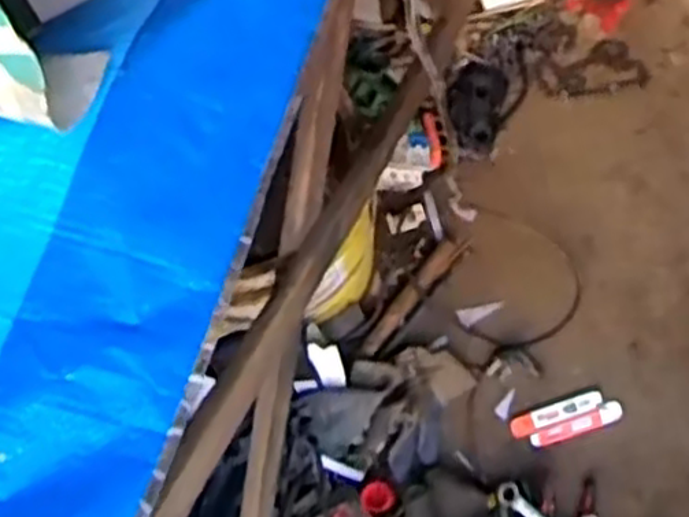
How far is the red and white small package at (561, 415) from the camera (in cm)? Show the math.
Edges: (510, 431), (602, 394)
Physical size ≈ 12.5 cm
Size in the image = sqrt((602 - 510)^2 + (431 - 394)^2) = 99 px
Focal length ≈ 920 px
Depth = focal length * physical size / size in the image = 920 * 12.5 / 99 = 116.2 cm
